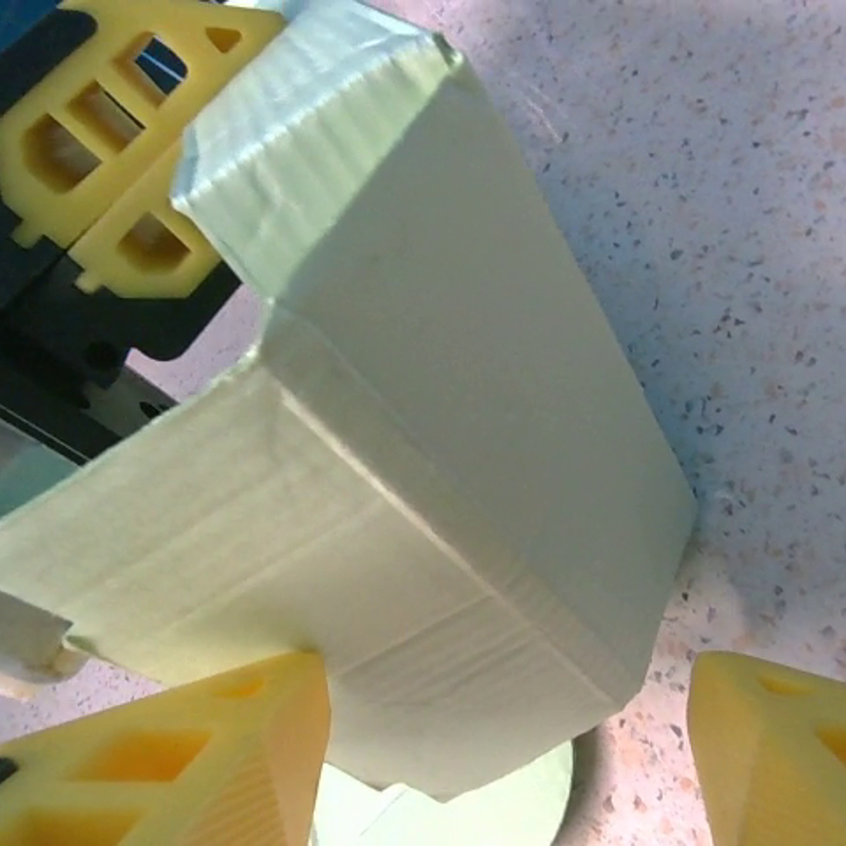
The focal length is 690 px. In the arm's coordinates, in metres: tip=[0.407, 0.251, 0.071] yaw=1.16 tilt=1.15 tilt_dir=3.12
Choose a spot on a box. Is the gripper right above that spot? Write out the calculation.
Box: at (429, 492)
Going straight down, the gripper lands at: (577, 701)
Offset right in the image ≈ 0.012 m (measured parallel to the ground, though from here the point appears left of the landing spot)
Offset up in the image ≈ 0.015 m
Image right, in the arm's axes = (cos(yaw), sin(yaw)) = (cos(1.16), sin(1.16)) = (0.399, 0.917)
Image up, in the arm's axes = (-sin(yaw), cos(yaw)) = (-0.917, 0.399)
Move = offset right * image right + offset up * image up = 0.012 * (0.399, 0.917) + 0.015 * (-0.917, 0.399) = (-0.009, 0.017) m
Goal = tip + move = (0.407, 0.251) + (-0.009, 0.017) = (0.398, 0.268) m
Distance to move = sqrt((-0.009)^2 + 0.017^2) = 0.019 m
Lined up (within 0.02 m)? 0.019 < 0.02, so yes
